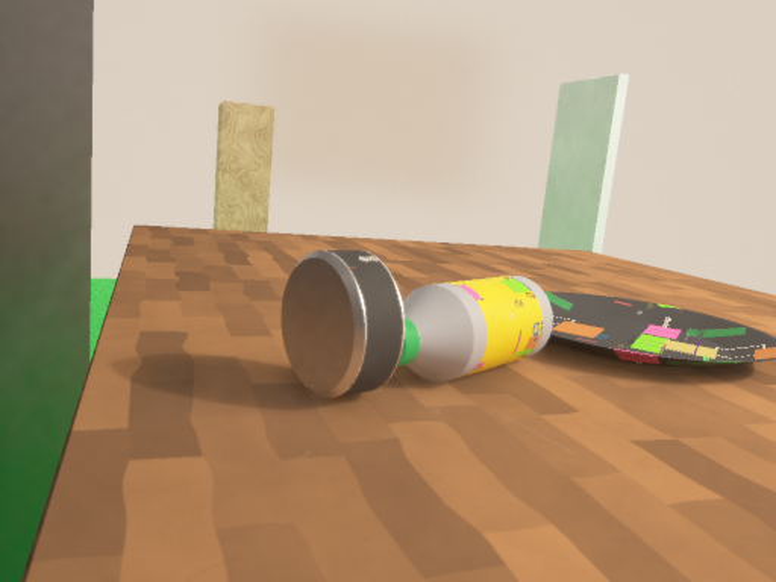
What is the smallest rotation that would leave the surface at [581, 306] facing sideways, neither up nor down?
71°
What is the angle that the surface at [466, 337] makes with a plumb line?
9°
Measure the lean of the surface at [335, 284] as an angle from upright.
2°
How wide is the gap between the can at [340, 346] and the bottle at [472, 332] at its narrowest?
4 mm
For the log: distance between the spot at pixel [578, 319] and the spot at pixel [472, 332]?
286 mm
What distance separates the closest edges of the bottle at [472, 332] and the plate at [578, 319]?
20 mm
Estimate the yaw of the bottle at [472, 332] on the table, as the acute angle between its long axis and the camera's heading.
41°
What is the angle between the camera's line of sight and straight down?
80°
